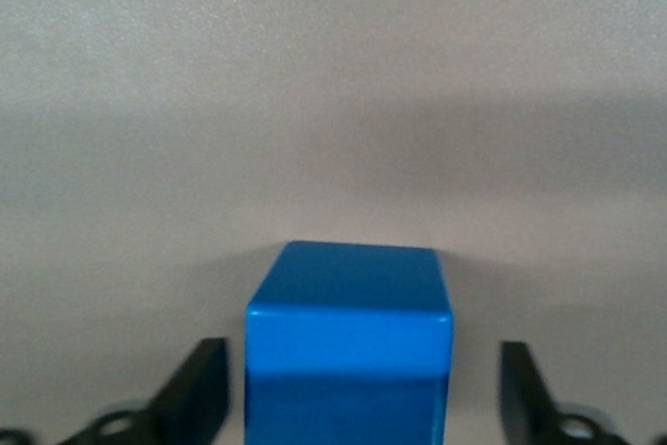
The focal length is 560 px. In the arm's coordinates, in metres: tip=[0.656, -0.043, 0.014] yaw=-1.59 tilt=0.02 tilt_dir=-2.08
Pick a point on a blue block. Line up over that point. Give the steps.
Blue block: at (348, 383)
Where the gripper would land: (369, 364)
Offset right in the picture ≈ -0.004 m
Offset up in the picture ≈ 0.011 m (measured parallel to the ground, though from here the point appears below the landing spot)
Picture right, in the arm's axes = (cos(yaw), sin(yaw)) = (cos(-1.59), sin(-1.59)) = (-0.019, -1.000)
Picture up, in the arm's axes = (-sin(yaw), cos(yaw)) = (1.000, -0.019)
Move = offset right * picture right + offset up * picture up = -0.004 * (-0.019, -1.000) + 0.011 * (1.000, -0.019) = (0.011, 0.004) m
Goal = tip + move = (0.656, -0.043) + (0.011, 0.004) = (0.667, -0.039) m
Distance to move = sqrt(0.011^2 + 0.004^2) = 0.012 m
Already lined up (within 0.02 m)? 0.012 < 0.02, so yes
